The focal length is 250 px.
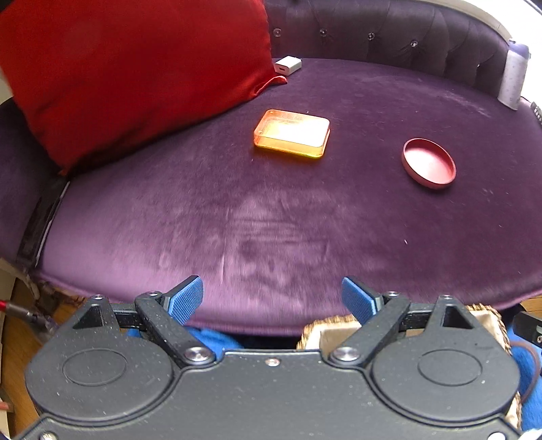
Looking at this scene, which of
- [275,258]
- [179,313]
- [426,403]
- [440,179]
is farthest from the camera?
[440,179]

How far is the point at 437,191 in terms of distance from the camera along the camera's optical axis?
0.838 feet

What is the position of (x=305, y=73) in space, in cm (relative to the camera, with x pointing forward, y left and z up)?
(39.3, -5.7, 26.3)

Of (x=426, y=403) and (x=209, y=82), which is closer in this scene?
(x=426, y=403)

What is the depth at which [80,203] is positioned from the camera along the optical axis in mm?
281

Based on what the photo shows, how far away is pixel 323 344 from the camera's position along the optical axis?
20.1 centimetres

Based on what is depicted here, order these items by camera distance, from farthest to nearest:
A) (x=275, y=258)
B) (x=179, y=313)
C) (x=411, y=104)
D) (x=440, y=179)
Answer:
(x=411, y=104)
(x=440, y=179)
(x=275, y=258)
(x=179, y=313)

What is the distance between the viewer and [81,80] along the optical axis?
20.3 cm

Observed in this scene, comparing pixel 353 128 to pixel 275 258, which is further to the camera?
pixel 353 128

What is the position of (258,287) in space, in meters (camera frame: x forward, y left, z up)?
(0.223, 0.014, -0.060)

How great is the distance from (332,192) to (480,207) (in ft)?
0.660

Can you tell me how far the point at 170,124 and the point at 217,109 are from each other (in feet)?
0.234

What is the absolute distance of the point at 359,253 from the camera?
0.230 m

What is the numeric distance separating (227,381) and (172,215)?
23.8 cm

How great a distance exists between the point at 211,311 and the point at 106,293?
5.04 inches

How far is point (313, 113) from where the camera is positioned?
1.078ft

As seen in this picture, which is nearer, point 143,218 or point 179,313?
point 179,313

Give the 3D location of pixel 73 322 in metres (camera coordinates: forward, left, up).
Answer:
(0.064, 0.072, -0.037)

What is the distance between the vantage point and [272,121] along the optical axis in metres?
0.295

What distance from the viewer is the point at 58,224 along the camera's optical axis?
0.267 metres

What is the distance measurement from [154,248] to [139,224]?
0.128 feet

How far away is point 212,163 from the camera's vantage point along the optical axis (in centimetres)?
29.2

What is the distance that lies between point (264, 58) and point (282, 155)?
187mm
